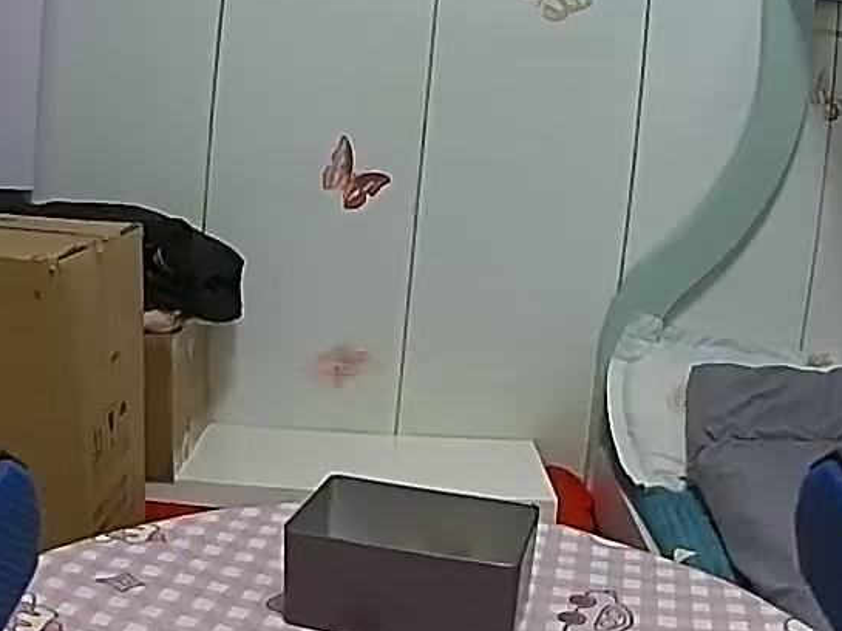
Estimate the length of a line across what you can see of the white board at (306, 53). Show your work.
True size ~ 38.6 cm
Edges: (220, 45), (426, 65)
Size in pixels = sqrt((426 - 220)**2 + (65 - 45)**2) = 207 px
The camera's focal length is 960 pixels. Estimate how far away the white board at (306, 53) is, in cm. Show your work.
Depth = focal length * true size / size in pixels = 960 * 38.6 / 207 = 179.0 cm
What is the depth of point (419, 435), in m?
1.807
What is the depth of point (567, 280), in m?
1.786
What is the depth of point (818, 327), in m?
1.780
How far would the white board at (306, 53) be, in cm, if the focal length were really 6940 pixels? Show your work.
Depth = focal length * true size / size in pixels = 6940 * 38.6 / 207 = 1294.1 cm
